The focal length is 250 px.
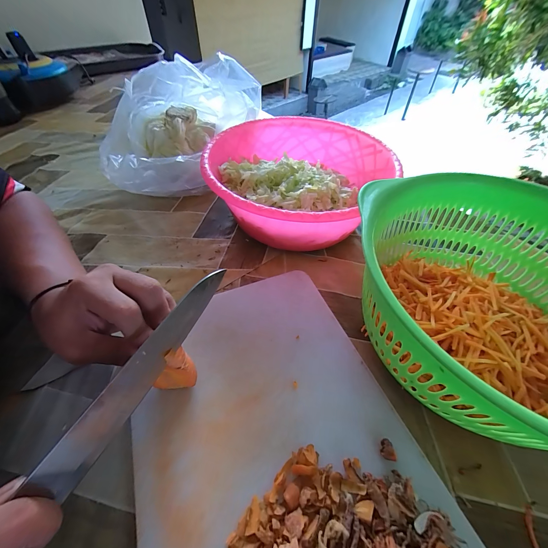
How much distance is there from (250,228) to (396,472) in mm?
265

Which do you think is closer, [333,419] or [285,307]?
[333,419]

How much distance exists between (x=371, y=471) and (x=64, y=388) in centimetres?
25.8

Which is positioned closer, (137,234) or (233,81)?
(137,234)

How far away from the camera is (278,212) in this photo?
0.243 metres

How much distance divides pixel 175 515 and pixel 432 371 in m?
0.188

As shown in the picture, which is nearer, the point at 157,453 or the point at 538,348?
the point at 157,453

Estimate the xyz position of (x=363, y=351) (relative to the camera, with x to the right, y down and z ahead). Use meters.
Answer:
(0.087, 0.075, 0.247)

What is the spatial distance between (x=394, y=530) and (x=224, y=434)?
0.126 meters

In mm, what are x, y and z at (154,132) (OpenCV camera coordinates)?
(-183, -216, 389)

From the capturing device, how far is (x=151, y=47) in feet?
2.991

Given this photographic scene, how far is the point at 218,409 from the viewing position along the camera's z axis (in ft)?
0.689

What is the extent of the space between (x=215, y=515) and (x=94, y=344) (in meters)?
0.141

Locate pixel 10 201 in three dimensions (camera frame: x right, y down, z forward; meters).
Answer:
(-0.265, -0.073, 0.255)

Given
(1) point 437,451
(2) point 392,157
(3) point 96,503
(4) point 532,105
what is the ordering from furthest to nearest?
1. (4) point 532,105
2. (2) point 392,157
3. (1) point 437,451
4. (3) point 96,503

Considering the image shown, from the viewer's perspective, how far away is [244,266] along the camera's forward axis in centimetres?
31.6

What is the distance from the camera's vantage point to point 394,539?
0.514 feet

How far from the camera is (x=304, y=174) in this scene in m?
0.316

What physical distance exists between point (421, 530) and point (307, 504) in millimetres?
73

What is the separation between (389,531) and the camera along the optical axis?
0.159 meters

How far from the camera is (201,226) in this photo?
1.170 feet

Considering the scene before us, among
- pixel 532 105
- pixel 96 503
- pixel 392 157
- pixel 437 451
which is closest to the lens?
pixel 96 503

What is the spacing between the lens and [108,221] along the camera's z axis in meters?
0.357
